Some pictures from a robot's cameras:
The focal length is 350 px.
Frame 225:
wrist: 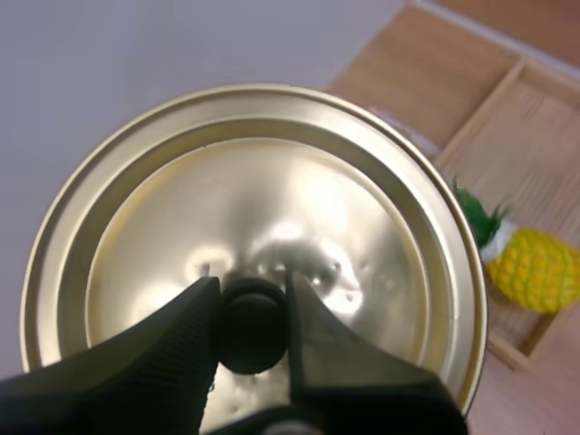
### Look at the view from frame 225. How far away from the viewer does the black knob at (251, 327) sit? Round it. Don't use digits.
twelve centimetres

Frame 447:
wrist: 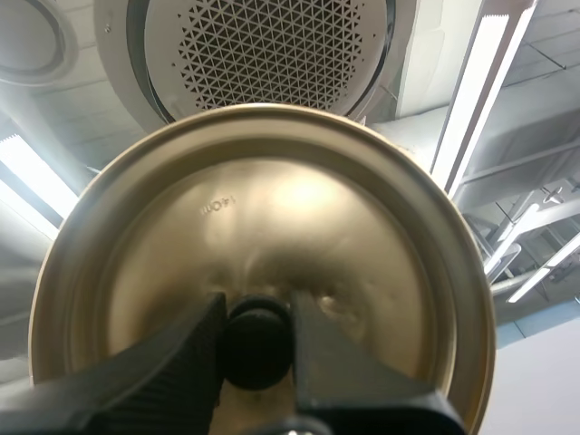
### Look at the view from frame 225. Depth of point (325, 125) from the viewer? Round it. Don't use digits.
fourteen centimetres

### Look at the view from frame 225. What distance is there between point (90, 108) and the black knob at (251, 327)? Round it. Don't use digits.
forty-four centimetres

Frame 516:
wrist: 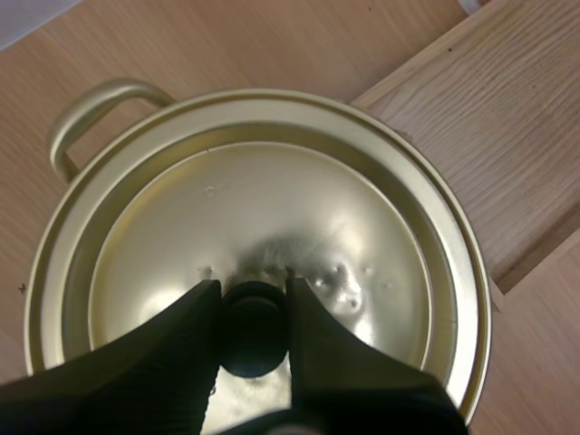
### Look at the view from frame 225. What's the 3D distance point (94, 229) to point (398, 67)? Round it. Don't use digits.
thirty-seven centimetres

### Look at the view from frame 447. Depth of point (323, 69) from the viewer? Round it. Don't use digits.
one hundred fourteen centimetres

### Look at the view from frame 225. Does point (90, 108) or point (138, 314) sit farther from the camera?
point (90, 108)

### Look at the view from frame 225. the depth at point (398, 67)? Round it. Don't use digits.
forty centimetres

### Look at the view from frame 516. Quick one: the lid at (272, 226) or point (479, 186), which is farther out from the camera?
point (479, 186)

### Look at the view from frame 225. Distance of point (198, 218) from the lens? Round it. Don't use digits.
fifteen centimetres

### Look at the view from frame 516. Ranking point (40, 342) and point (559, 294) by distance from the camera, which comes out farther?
point (559, 294)

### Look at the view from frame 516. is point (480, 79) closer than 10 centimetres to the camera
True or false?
false

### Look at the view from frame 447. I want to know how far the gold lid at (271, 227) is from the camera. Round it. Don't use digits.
fifteen centimetres

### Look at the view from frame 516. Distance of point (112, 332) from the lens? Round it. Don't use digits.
fourteen centimetres

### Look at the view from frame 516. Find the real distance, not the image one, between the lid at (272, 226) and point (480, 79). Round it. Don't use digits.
nineteen centimetres

